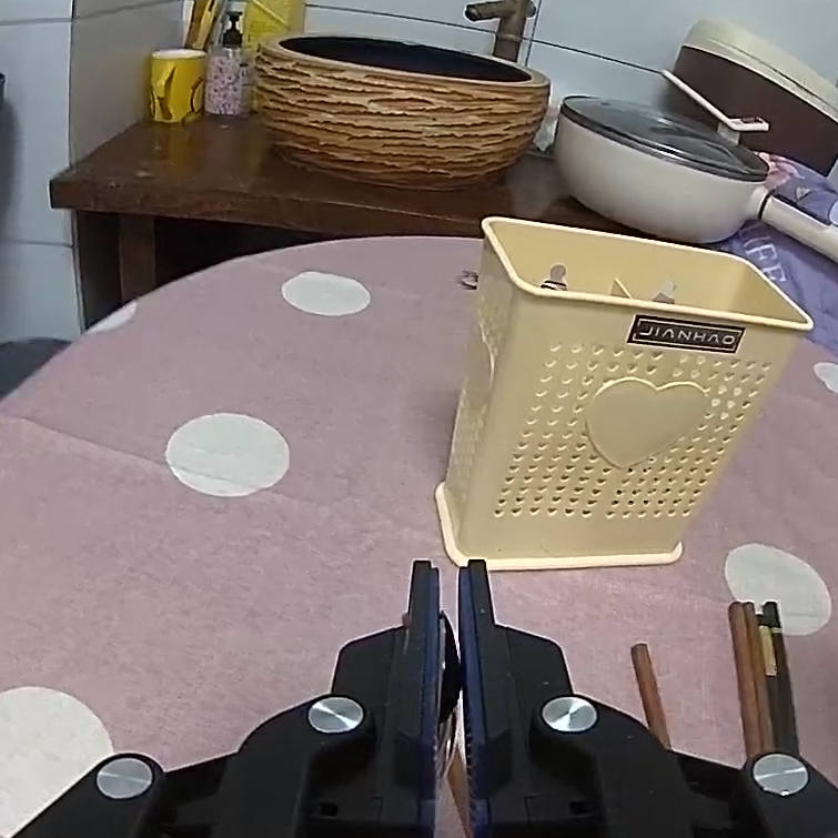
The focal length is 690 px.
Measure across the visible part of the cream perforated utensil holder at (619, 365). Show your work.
True size ≈ 16.6 cm
Opposite edges: (597, 565), (652, 241)
Apparent size = √((652 - 597)² + (565 - 241)²) = 329 px
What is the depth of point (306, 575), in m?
0.308
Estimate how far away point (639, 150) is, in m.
0.709
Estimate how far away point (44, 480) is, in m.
0.318
